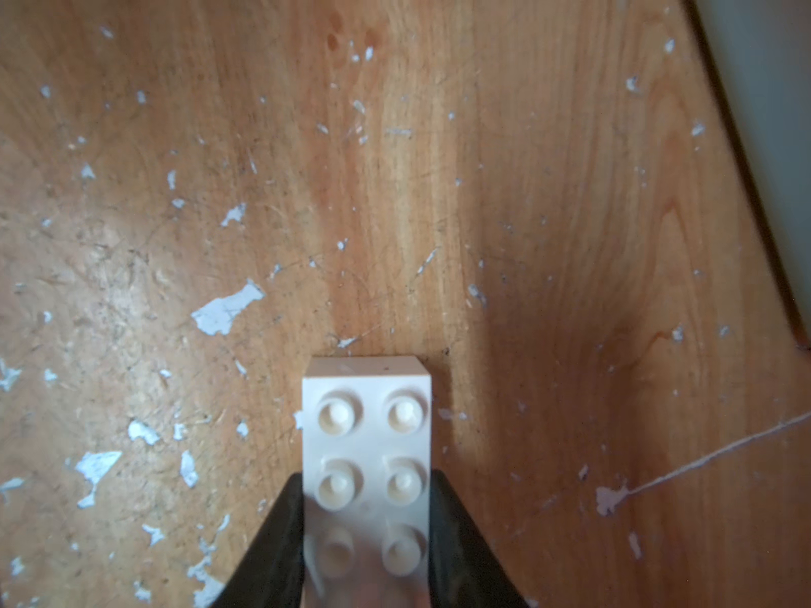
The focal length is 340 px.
Specify the displacement of the fingertips to the white lego brick at x=368, y=421, resolved along the gripper's left-right, up-down and forward-back axes. Roughly is fine.

It's 1 millimeter left, 25 millimeters up and 0 millimeters forward.

